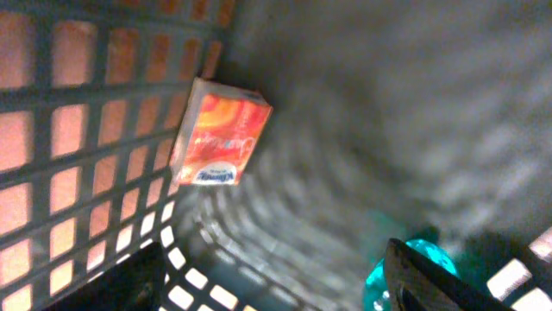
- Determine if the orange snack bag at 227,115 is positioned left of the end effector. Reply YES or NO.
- YES
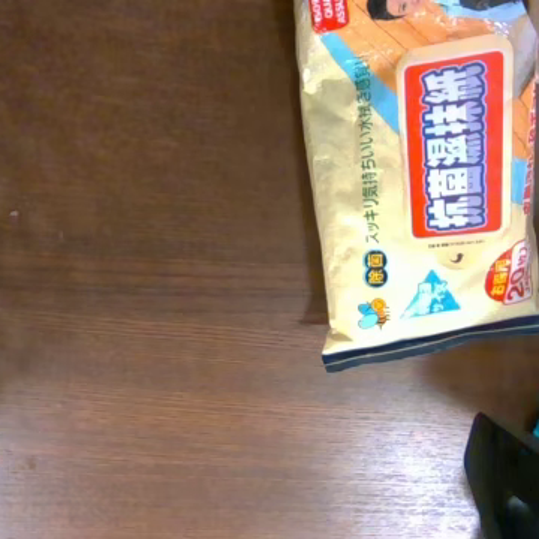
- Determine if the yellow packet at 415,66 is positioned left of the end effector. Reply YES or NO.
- NO
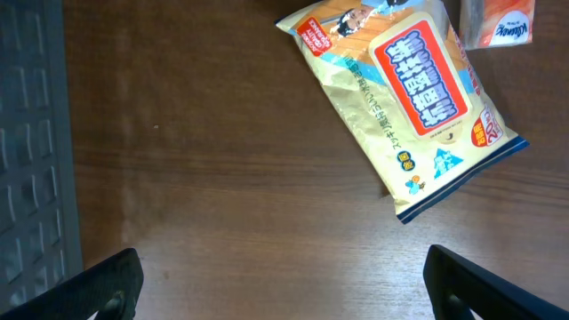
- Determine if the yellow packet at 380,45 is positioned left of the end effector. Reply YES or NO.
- NO
